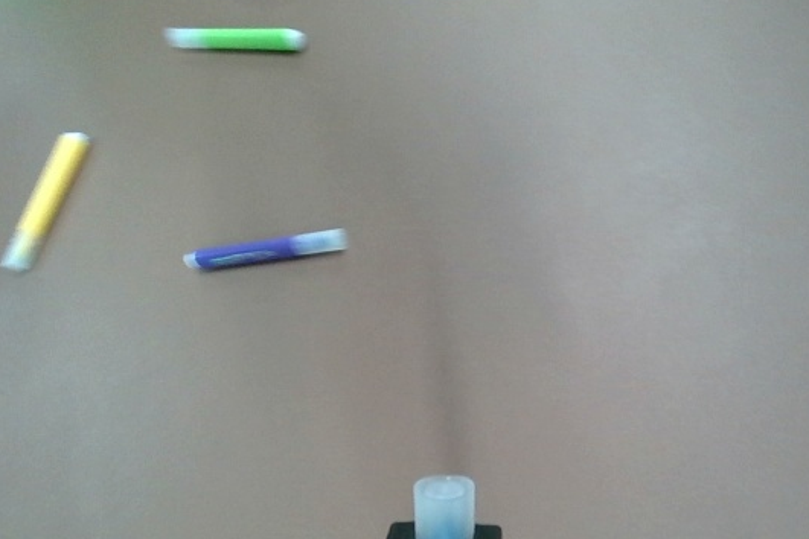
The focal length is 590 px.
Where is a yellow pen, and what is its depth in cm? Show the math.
Pixel: (69, 148)
Opposite edges: (14, 270), (77, 133)
Size in the image = √((77 - 14)² + (270 - 133)²) = 151 px
Actual size ≈ 13.5 cm
Depth = focal length · actual size / size in the image = 590 · 13.5 / 151 = 52.7 cm
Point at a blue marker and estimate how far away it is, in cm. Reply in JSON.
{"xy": [442, 497], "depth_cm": 14.8}
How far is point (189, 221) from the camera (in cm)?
48.0
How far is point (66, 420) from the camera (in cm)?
47.4
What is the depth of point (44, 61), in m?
0.571
